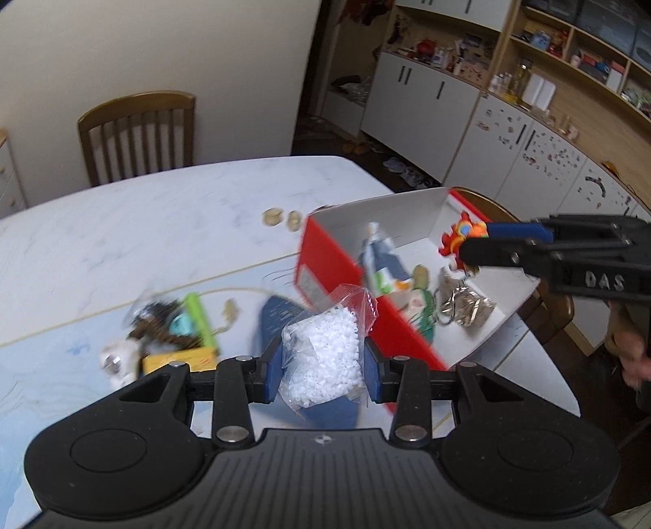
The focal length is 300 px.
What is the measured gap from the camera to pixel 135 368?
24.5cm

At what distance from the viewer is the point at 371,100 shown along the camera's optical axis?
7.669ft

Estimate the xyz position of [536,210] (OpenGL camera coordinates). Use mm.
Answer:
(1326, 375, -1518)

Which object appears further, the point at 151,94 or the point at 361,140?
the point at 361,140

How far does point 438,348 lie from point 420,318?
0.186 feet

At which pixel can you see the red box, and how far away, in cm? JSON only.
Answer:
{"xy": [325, 260], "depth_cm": 31.2}

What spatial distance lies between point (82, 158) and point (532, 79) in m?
2.573

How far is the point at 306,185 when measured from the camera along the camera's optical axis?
56.8cm

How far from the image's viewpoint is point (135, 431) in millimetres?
53

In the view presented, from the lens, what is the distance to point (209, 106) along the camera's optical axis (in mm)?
1045

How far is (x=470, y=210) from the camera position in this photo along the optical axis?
17.09 inches

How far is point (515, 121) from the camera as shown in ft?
4.723

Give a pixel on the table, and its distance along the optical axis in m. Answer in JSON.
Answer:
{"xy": [162, 219], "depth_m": 0.425}

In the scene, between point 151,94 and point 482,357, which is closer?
point 482,357

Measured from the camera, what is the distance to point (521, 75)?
1.439 meters

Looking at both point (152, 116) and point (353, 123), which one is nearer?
point (152, 116)

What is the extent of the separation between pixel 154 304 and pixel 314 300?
0.187 meters

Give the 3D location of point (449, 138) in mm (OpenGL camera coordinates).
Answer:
(905, 948, -1884)

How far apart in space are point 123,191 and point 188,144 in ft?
2.212
